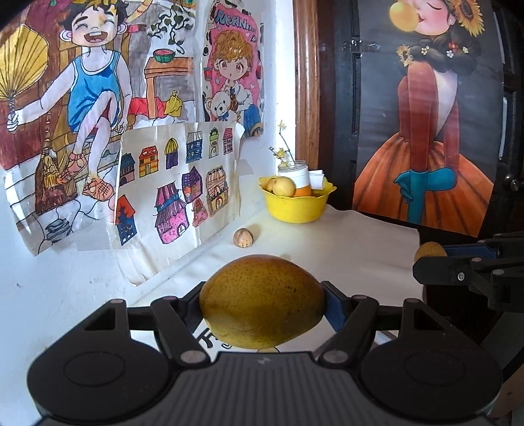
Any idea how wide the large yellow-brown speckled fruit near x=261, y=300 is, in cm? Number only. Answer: 5.6
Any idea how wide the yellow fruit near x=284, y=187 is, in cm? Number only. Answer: 6.0
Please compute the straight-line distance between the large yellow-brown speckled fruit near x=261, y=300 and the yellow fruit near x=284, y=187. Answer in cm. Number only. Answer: 50.9
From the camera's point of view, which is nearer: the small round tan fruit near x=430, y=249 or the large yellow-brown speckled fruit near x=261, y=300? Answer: large yellow-brown speckled fruit
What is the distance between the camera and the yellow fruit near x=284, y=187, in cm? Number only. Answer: 59.2
